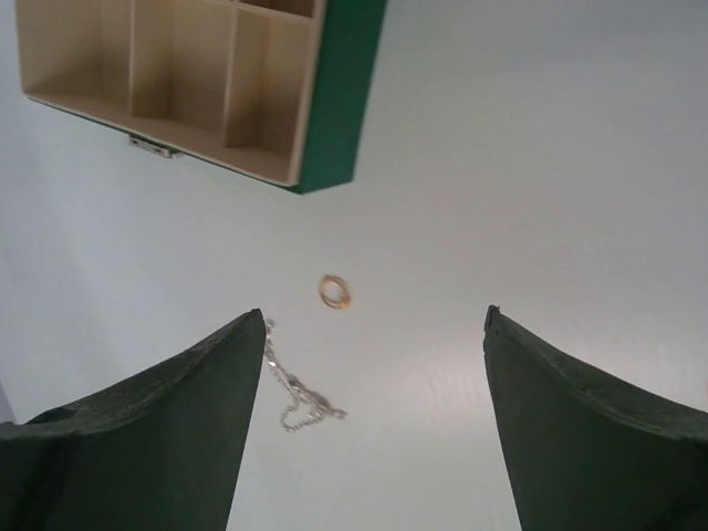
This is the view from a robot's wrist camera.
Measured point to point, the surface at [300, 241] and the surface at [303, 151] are 0.098 m apart.
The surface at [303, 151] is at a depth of 0.246 m.
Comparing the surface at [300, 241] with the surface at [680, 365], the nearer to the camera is the surface at [680, 365].
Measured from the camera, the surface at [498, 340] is 0.131 m away.
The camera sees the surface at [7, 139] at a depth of 0.459 m.
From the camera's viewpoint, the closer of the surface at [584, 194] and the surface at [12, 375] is the surface at [584, 194].
